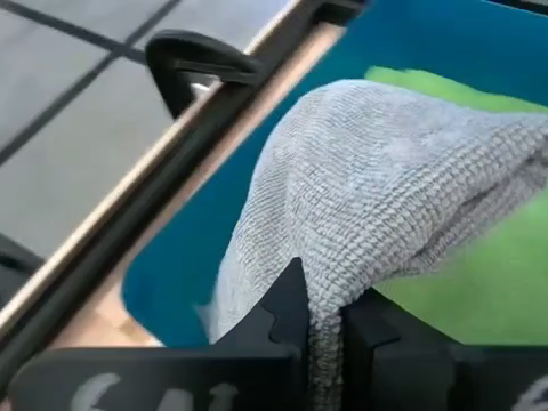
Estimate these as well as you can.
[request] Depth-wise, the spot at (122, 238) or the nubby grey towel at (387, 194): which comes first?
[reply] nubby grey towel at (387, 194)
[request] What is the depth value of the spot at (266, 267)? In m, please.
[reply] 0.118
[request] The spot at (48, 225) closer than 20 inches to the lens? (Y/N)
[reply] N.
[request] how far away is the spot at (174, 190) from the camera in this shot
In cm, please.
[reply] 25.4
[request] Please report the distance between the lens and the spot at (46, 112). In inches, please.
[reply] 64.5
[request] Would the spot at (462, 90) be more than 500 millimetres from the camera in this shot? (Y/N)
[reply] N.
